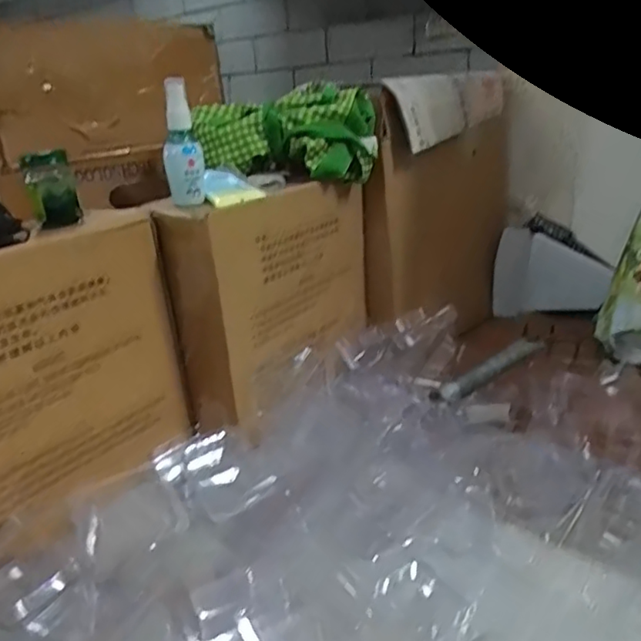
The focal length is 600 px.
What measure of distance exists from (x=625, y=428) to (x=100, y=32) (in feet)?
2.402

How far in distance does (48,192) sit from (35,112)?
8.03 inches

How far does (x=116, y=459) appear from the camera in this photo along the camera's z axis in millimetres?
611

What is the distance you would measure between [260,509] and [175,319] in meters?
0.215

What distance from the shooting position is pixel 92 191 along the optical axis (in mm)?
765

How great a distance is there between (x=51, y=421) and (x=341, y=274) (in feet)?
1.292

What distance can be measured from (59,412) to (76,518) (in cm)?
9.7

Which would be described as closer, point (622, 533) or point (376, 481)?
point (622, 533)

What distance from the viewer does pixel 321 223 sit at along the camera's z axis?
0.726 metres

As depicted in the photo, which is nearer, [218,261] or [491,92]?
[218,261]

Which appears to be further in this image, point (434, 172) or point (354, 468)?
point (434, 172)

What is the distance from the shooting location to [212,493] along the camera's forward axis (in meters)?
0.622

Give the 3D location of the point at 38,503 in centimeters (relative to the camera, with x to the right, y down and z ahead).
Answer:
(-25.7, 16.7, 54.9)

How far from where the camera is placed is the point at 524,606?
45.3cm

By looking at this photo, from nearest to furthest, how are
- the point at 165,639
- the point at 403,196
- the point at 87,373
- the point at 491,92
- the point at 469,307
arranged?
1. the point at 165,639
2. the point at 87,373
3. the point at 403,196
4. the point at 491,92
5. the point at 469,307

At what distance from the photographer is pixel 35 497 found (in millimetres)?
547

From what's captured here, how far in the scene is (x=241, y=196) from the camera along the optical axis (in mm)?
632

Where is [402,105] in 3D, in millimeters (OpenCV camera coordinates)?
(100, -263, 738)

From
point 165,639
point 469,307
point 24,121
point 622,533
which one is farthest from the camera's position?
point 469,307

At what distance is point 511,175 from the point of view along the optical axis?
1.007 meters

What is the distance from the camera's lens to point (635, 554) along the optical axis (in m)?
0.496

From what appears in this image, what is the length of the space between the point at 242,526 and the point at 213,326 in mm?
200

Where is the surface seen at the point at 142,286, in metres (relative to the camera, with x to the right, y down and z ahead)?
(-0.177, -0.034, 0.602)
